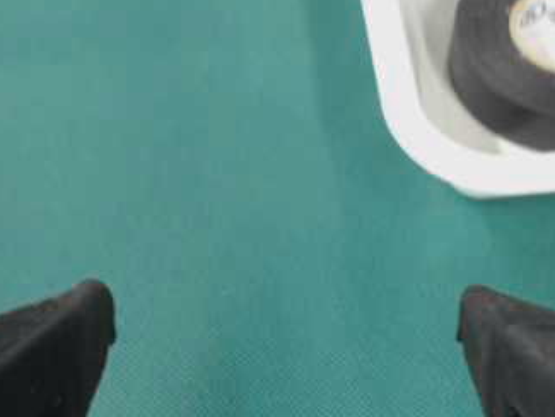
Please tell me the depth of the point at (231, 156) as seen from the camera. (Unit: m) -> 0.344 meters
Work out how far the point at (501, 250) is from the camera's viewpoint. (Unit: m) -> 0.322 meters
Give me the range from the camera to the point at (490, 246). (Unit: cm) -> 32.3 centimeters
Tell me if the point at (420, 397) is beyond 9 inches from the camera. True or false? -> true
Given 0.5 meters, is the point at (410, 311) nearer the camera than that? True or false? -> true
